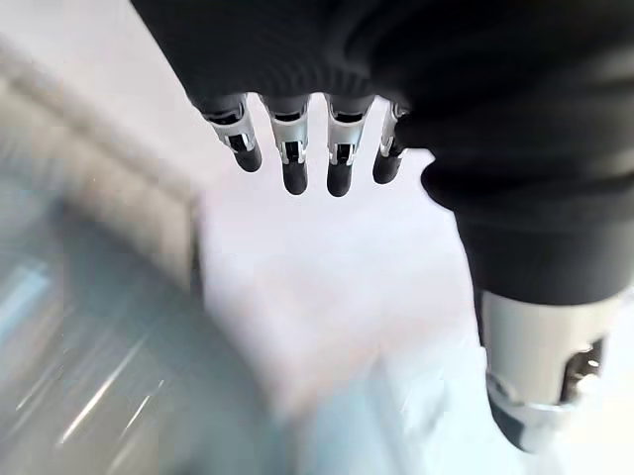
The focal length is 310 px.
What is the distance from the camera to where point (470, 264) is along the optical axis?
0.07 metres

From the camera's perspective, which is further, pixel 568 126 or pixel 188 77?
pixel 188 77

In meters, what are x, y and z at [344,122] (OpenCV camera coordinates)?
(0.009, -0.059, 0.138)

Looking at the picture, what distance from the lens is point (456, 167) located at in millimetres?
54

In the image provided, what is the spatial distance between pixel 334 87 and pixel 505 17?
0.03 metres

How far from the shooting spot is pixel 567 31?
34 mm

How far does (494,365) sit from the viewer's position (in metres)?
0.10

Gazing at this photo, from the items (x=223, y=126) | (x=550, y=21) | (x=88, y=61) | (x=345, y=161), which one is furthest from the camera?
(x=88, y=61)

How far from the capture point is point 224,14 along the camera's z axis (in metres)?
0.05

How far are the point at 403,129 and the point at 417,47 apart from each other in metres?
0.01

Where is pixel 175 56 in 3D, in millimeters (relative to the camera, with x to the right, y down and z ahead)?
(-32, -43, 68)

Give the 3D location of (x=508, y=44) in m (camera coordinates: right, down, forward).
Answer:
(0.023, -0.026, 0.038)

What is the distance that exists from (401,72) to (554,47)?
20 millimetres

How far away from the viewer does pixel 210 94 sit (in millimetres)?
76

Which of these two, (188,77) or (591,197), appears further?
(188,77)

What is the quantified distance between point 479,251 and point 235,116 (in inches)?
3.62

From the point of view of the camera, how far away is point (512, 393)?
93mm

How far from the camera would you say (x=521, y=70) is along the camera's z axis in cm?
3.9

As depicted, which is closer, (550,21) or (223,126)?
(550,21)

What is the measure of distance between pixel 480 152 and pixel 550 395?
7.9cm

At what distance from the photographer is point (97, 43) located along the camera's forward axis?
0.68 m

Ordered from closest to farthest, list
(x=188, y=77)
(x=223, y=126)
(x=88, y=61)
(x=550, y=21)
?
(x=550, y=21)
(x=188, y=77)
(x=223, y=126)
(x=88, y=61)
